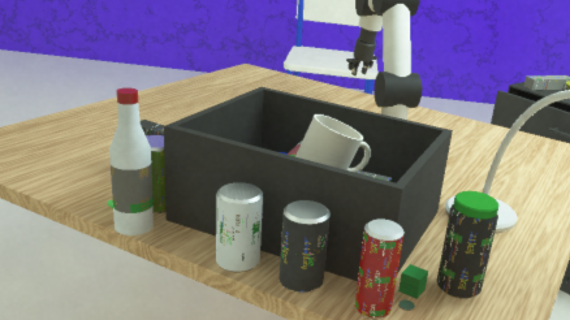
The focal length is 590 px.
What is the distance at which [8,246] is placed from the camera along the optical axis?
2.079 m

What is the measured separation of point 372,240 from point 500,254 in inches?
13.58

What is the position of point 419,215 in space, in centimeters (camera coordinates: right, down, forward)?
(22.4, 9.2, 96.0)

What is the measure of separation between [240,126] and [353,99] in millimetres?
694

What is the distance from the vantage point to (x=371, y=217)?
84.2cm

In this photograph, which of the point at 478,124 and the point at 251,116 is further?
the point at 478,124

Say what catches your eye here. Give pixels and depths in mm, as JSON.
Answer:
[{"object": "bottle", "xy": [130, 169], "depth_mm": 944}, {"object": "can", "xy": [303, 246], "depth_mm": 823}]

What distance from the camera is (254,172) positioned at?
916 millimetres

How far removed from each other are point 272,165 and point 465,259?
0.316 metres

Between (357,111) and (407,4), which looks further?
(407,4)

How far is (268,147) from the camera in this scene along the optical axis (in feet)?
4.069

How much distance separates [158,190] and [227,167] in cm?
16.4

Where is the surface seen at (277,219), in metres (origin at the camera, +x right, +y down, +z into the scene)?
(-0.009, 0.092, 0.924)

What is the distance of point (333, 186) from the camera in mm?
856

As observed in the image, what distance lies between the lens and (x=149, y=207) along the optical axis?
38.87 inches

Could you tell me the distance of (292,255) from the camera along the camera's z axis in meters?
0.834

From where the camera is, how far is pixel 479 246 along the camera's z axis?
81.5cm
